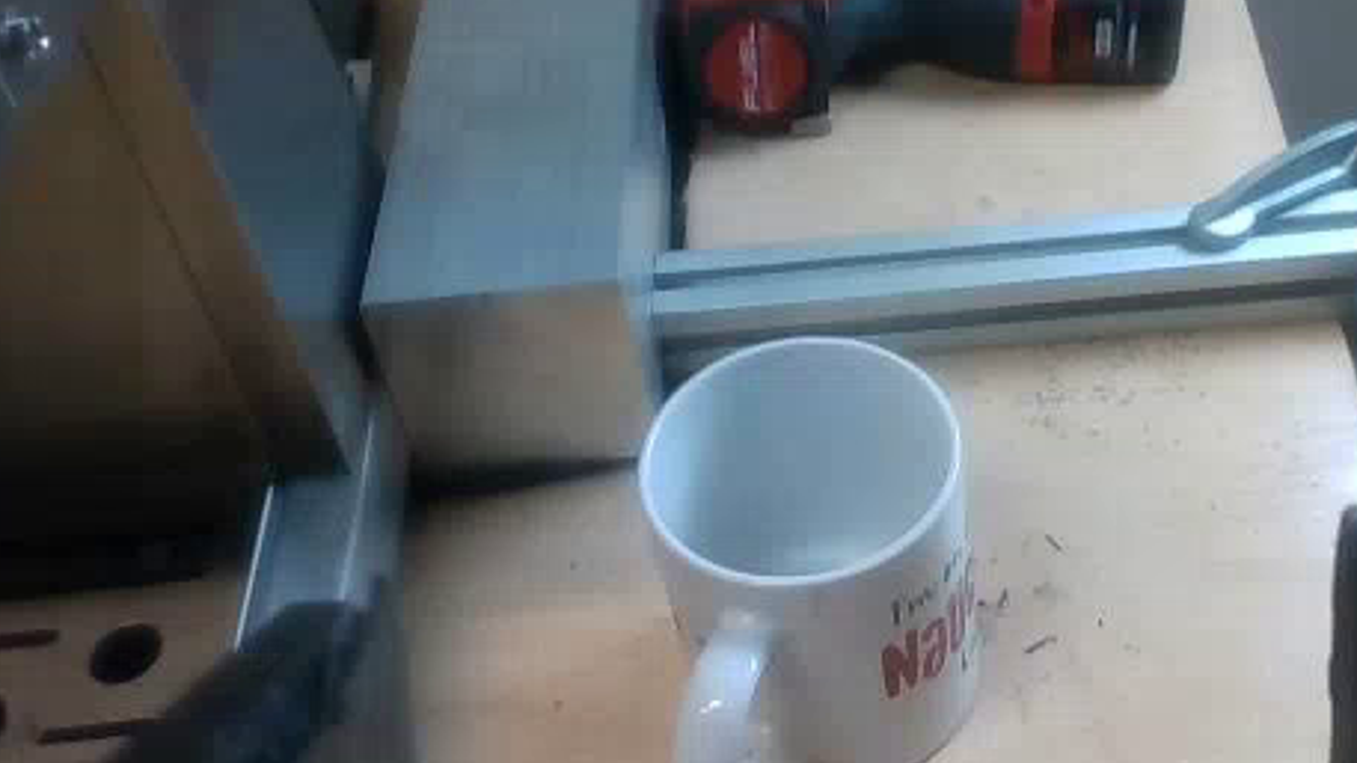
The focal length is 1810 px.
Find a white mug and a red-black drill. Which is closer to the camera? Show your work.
White mug: pixel (803, 482), depth: about 49.7 cm
Red-black drill: pixel (797, 1), depth: about 65.5 cm
Depths: 49.7 < 65.5
Answer: white mug
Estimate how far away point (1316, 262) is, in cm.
56.7
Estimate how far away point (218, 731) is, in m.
0.089
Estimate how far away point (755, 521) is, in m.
0.497
